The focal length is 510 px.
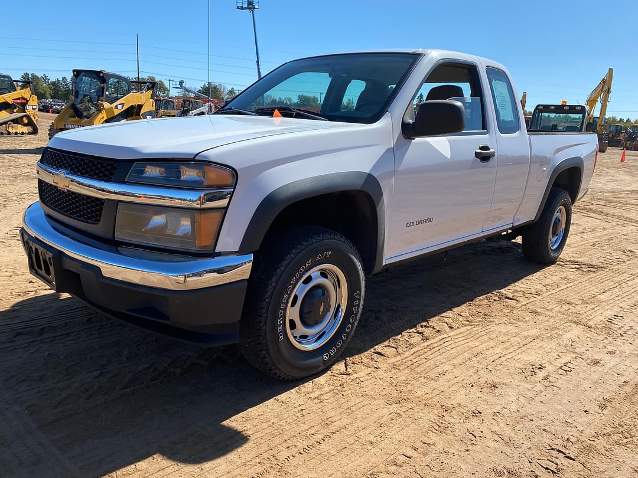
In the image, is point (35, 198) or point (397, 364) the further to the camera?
point (35, 198)

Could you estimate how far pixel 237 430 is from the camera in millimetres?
2516

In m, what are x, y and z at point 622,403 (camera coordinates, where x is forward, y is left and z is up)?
(2.92, -1.75, -0.95)

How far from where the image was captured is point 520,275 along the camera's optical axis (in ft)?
17.4

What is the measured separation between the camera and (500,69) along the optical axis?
14.9 ft

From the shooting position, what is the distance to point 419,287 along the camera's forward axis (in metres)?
4.73

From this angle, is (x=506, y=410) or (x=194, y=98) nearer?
(x=506, y=410)

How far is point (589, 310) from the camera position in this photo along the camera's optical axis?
4301 mm

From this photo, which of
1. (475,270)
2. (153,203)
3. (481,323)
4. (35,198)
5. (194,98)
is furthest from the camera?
(194,98)

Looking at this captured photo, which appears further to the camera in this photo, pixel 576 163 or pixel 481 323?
pixel 576 163

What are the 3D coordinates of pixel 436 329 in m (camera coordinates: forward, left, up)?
(3.83, -0.89, -0.69)

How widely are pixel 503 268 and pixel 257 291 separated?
3774 millimetres

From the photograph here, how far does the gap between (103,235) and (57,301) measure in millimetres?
1729

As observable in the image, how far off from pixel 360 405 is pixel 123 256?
147 centimetres

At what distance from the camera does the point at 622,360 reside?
3.43 metres

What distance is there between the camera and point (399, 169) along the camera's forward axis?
317 centimetres

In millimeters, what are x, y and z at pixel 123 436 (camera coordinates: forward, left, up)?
(2408, 928, -942)

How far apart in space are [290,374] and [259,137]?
1.33 metres

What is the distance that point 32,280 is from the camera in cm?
429

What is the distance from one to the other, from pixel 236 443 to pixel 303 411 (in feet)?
1.41

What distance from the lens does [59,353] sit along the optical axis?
3.11 meters

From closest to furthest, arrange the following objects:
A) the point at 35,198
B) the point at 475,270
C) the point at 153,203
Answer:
the point at 153,203, the point at 475,270, the point at 35,198

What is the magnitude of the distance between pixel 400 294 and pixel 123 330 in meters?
2.33
